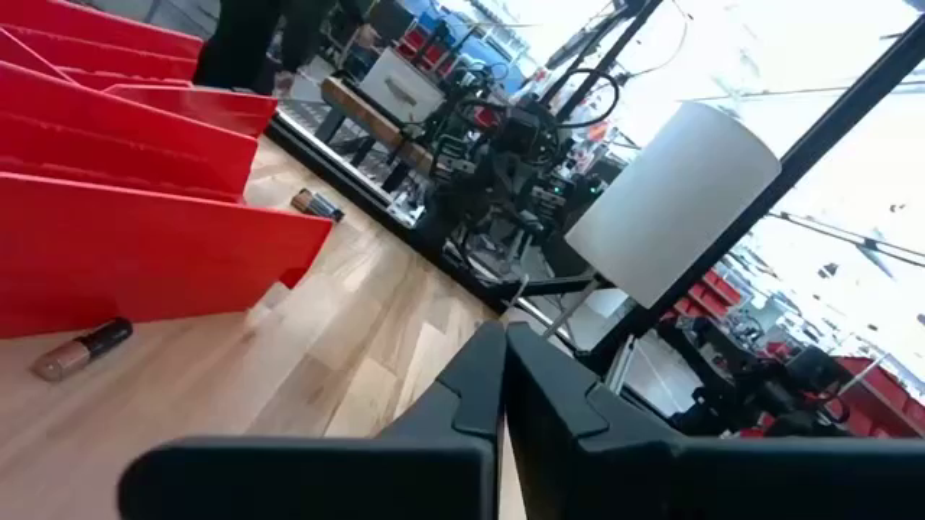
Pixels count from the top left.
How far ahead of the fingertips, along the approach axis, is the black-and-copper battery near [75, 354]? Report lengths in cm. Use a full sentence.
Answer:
In the gripper's forward direction, the gap from the tips to the black-and-copper battery near [75, 354] measures 10.8cm.
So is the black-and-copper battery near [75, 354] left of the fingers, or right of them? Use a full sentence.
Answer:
In this image, the black-and-copper battery near [75, 354] sits on the gripper's left.
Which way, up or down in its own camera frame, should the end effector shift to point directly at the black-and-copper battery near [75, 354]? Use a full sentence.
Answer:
Going by the hand-eye camera, the hand must shift toward the black-and-copper battery near [75, 354] down.
